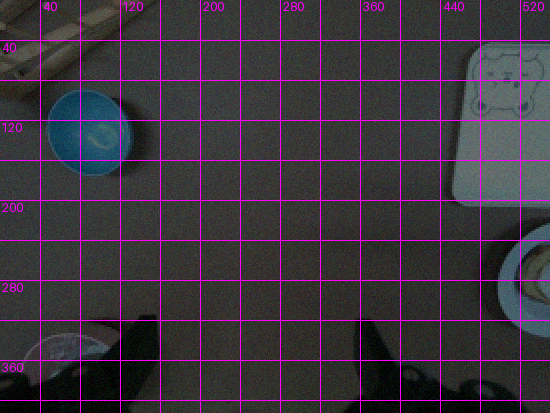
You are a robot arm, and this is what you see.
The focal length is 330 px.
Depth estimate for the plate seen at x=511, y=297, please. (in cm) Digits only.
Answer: 59.3
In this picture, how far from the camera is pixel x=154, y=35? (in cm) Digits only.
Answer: 54.7
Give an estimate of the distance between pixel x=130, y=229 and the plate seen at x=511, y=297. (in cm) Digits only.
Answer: 70.2
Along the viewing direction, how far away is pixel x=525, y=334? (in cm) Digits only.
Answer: 63.7
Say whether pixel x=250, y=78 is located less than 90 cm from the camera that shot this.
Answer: Yep.
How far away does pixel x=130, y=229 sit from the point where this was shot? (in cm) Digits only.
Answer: 61.3
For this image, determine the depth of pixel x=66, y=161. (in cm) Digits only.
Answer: 54.3
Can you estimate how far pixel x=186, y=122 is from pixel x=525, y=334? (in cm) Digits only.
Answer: 74.8
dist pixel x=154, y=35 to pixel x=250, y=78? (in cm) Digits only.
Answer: 17.3
